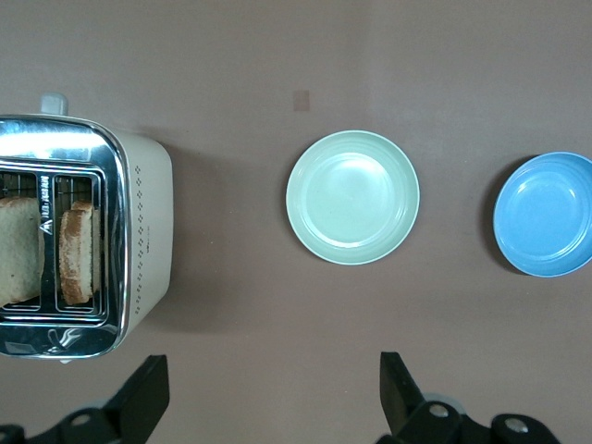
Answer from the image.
[request] From the tips of the fingers, how far forward along the approach axis is the toaster at column 60, row 161, in inches?
[reply] 7.4 in
[request] From the tips of the fingers, how far forward along the approach axis is the slice at column 21, row 238, in inches?
[reply] 7.6 in
[request] In this picture, the slice at column 21, row 238 is left of the gripper or right?
[reply] left
[request] The toaster at column 60, row 161 sideways from the fingers: how far, in inches?
[reply] left: 8.6 in
